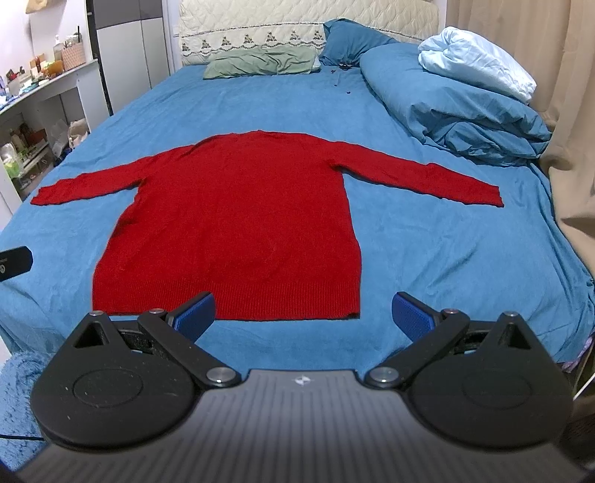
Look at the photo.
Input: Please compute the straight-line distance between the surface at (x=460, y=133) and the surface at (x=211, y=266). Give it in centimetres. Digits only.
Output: 73.9
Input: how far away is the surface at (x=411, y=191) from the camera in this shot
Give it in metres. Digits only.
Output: 0.585
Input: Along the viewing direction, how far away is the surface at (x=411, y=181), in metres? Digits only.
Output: 0.596
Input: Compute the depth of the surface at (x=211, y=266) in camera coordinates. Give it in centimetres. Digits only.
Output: 39.5
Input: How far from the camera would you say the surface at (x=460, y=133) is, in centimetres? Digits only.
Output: 67.5
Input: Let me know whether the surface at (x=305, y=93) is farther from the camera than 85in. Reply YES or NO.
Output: NO
